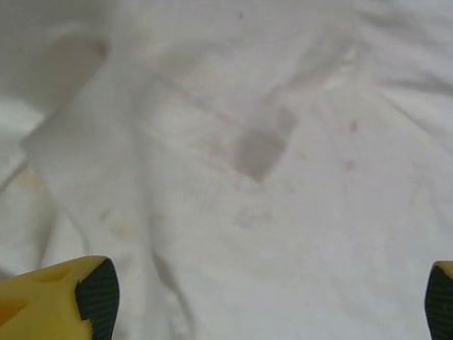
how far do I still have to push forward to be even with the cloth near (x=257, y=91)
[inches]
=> About 5.0 inches.
